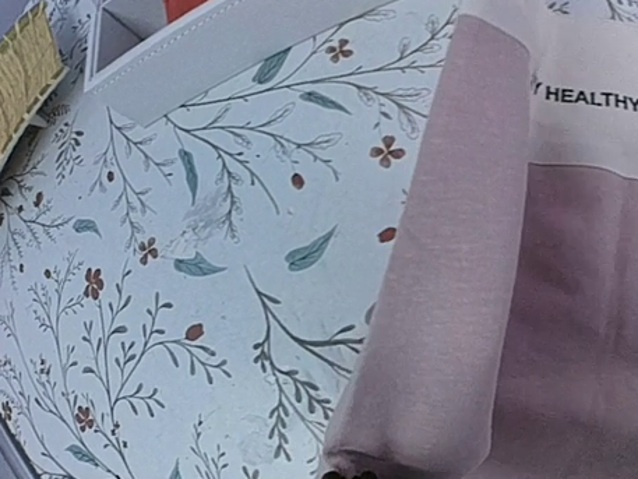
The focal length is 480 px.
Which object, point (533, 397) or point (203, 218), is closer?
point (533, 397)

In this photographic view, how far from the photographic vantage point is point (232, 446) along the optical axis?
19.5 centimetres

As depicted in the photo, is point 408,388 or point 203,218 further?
point 203,218

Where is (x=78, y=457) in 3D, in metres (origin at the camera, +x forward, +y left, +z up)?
(0.232, 0.140, -0.124)

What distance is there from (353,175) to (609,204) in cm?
10.5

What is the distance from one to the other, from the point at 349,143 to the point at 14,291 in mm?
256

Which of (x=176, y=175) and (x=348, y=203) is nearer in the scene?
(x=348, y=203)

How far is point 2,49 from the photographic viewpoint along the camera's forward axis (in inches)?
13.40

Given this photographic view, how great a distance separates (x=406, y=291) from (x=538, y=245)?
0.236 ft

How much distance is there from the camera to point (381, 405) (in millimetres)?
111

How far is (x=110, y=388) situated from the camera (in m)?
0.231

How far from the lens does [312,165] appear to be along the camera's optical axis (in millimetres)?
211

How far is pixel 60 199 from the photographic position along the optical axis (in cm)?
28.7

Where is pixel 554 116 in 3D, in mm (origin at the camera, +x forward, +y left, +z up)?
(170, -93, 49)

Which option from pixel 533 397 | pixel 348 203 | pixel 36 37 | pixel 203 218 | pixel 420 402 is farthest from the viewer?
pixel 36 37

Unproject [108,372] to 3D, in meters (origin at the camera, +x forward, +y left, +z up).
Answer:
(0.235, 0.115, -0.071)

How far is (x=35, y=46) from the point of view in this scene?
1.049 ft

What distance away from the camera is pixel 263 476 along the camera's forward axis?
18.6 cm

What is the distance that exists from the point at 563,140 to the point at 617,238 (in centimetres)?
4.4

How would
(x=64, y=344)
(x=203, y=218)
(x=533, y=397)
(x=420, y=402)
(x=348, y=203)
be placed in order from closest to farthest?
1. (x=420, y=402)
2. (x=533, y=397)
3. (x=348, y=203)
4. (x=203, y=218)
5. (x=64, y=344)

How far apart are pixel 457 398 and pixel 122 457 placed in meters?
0.193

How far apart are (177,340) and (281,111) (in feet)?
0.397

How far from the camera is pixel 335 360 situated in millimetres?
185
